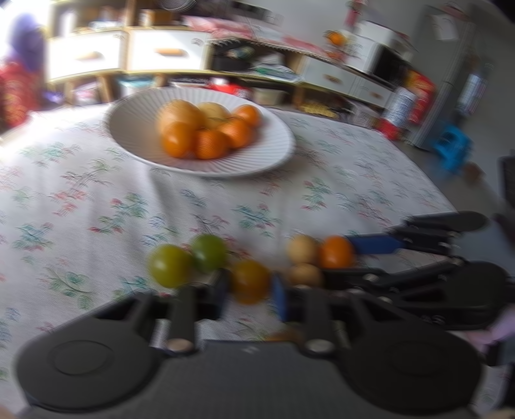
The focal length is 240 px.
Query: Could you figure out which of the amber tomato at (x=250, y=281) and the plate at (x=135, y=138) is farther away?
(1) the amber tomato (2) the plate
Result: 2
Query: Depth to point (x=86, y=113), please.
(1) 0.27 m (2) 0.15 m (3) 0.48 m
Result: 1
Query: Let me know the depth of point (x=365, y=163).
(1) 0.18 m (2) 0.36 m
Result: 2
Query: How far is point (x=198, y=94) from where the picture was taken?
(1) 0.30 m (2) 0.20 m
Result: 1
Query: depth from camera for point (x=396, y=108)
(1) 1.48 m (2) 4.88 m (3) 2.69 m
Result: 1
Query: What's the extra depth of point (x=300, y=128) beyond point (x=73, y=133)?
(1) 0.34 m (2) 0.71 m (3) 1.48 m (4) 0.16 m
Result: 4
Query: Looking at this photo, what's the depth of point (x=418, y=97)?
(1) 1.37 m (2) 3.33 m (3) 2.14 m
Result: 1
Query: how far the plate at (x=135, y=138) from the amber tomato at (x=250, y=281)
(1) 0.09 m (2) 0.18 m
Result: 2
